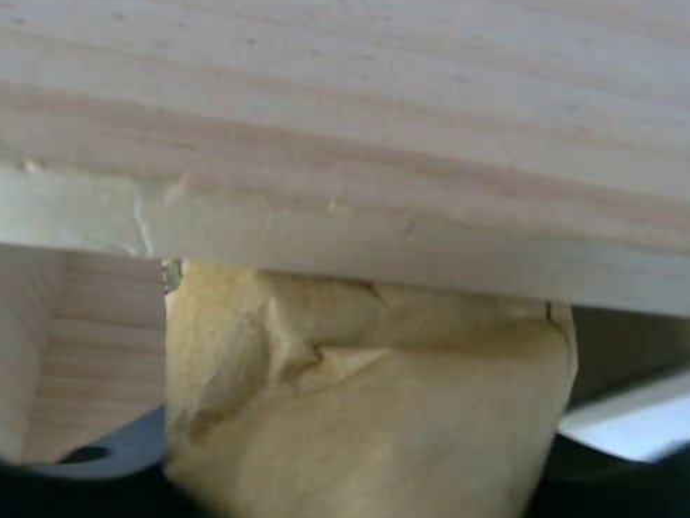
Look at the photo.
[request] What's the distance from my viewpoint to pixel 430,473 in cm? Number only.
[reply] 6.2
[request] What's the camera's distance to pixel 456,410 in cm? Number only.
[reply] 6.5
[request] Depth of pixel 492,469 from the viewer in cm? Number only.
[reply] 6.3
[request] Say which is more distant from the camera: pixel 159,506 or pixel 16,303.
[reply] pixel 16,303
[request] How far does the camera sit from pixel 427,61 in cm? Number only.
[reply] 5.8
